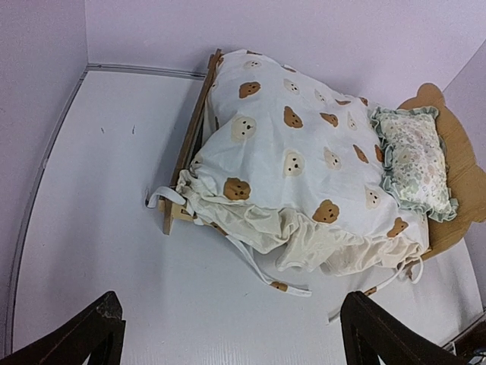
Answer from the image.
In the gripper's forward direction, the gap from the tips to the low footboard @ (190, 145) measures 27.5 cm.
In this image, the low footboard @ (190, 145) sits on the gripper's left.
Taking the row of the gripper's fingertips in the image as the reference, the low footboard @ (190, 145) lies above it.
